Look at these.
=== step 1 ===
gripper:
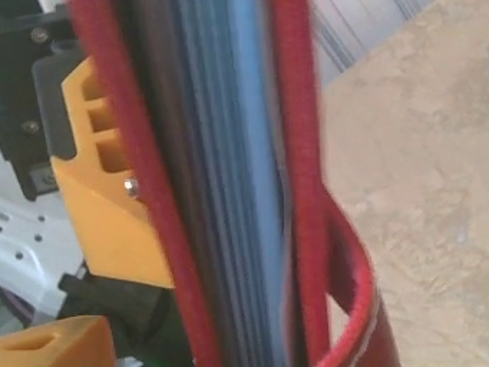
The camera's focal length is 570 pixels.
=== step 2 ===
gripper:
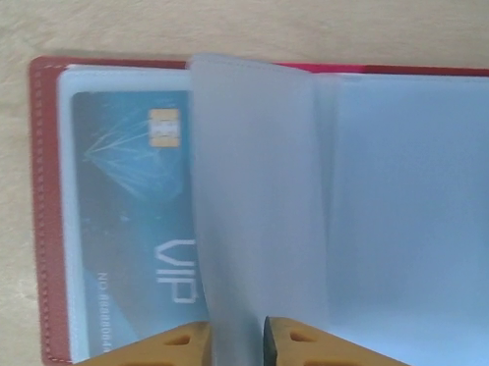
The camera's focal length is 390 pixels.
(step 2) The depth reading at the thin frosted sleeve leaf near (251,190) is 4 in.
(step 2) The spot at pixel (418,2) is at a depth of 5 in.
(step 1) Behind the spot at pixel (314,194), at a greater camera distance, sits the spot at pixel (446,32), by 22 in.
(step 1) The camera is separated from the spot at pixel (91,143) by 5 in.
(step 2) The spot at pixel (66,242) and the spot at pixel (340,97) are 4 in apart.
